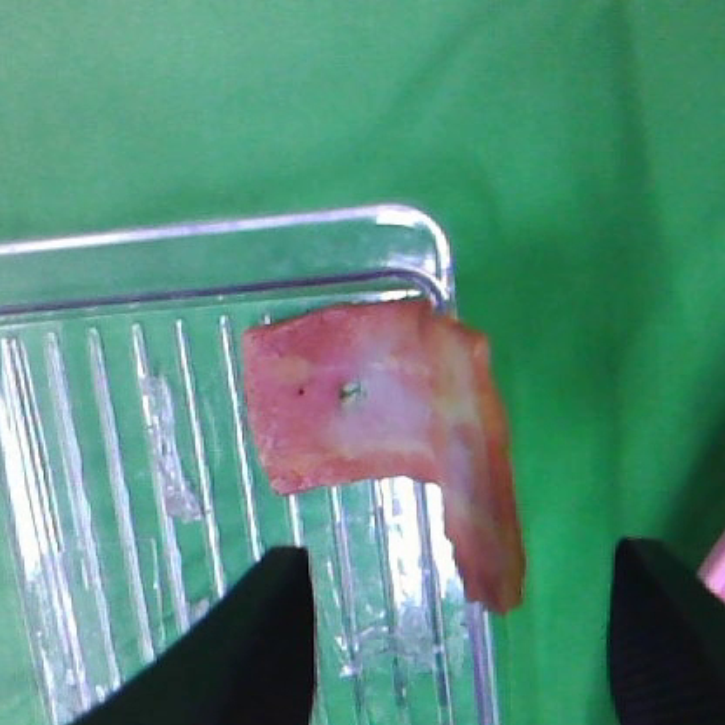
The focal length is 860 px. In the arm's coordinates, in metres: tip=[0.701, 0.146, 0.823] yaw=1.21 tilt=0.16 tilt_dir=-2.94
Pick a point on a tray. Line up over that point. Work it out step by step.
Tray: pixel (89, 499)
Where the gripper would land: (461, 564)
Gap right in the image ≈ -0.101 m
Gap up in the image ≈ -0.024 m, after correcting for the viewing angle (in raw pixels, the point is above the landing spot)
Image right, in the arm's axes = (cos(yaw), sin(yaw)) = (cos(1.21), sin(1.21)) = (0.353, 0.936)
Image up, in the arm's axes = (-sin(yaw), cos(yaw)) = (-0.936, 0.353)
Move = gap right × image right + gap up × image up = -0.101 × (0.353, 0.936) + (-0.024) × (-0.936, 0.353) = (-0.013, -0.103) m
New position = tip + move = (0.701, 0.146) + (-0.013, -0.103) = (0.688, 0.043) m
Length of the move = √((-0.013)² + (-0.103)²) = 0.104 m
Already lined up (within 0.02 m)? 0.104 ≥ 0.02, so no
